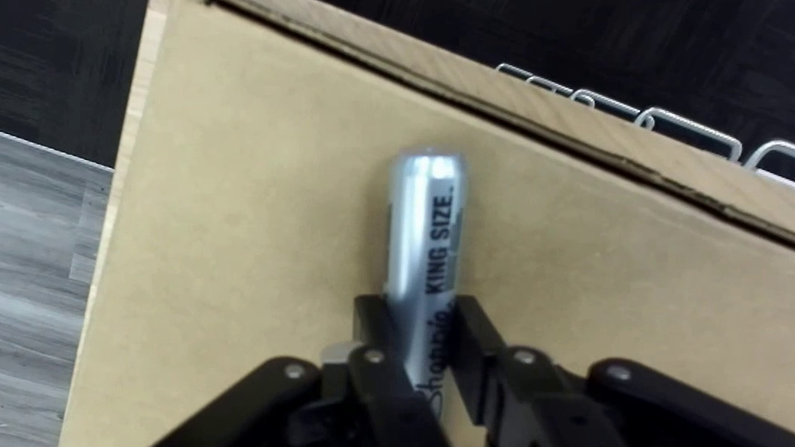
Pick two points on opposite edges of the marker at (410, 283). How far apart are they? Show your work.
Real span ≈ 1.9 cm
Opposite edges: (385, 282), (455, 287)
Apparent span = √((455 - 385)² + (287 - 282)²) = 70 px
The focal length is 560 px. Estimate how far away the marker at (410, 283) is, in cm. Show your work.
Depth = focal length × real span / apparent span = 560 × 1.9 / 70 = 15.2 cm
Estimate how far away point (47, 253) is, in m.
1.164
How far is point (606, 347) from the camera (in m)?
0.188
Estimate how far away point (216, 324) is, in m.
0.182
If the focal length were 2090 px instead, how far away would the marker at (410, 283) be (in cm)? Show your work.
Depth = focal length × real span / apparent span = 2090 × 1.9 / 70 = 56.7 cm
